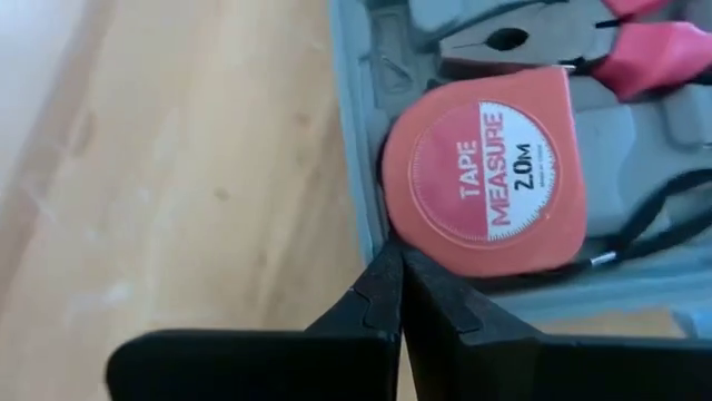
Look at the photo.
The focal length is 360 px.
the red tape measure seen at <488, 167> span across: 2 in
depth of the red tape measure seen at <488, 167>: 4 in
